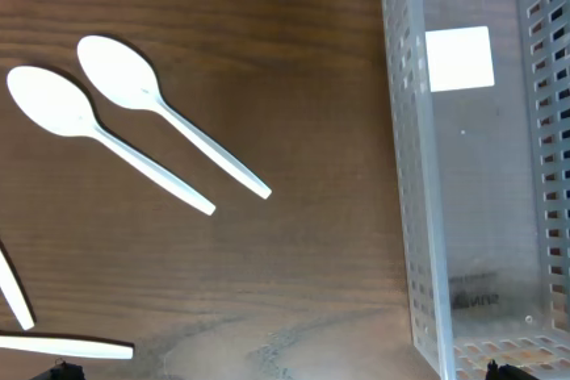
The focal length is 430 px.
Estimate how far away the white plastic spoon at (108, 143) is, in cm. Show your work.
Actual size ~ 15.9 cm
Edges: (11, 70), (189, 204)
Apparent size = sqrt((189 - 11)**2 + (204 - 70)**2) = 223 px
Depth = focal length * actual size / apparent size = 430 * 15.9 / 223 = 30.7 cm
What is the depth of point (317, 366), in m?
0.319
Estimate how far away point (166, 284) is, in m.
0.314
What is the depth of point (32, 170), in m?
0.309
